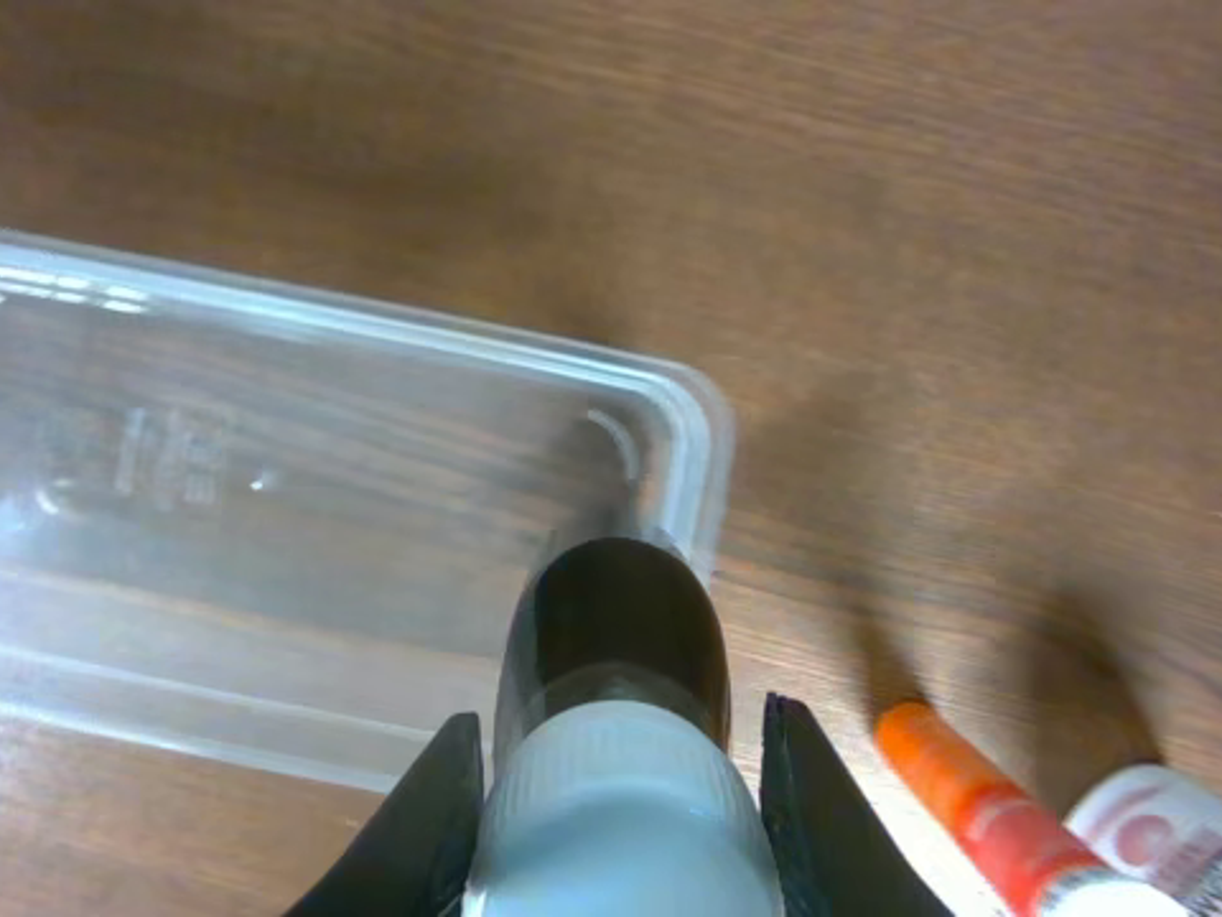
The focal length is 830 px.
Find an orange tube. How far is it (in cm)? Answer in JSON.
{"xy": [1032, 857], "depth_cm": 22.0}
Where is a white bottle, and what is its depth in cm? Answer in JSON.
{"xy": [1151, 818], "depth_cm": 29.5}
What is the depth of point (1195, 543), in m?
0.322
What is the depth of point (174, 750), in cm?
33.5
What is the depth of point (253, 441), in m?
0.328
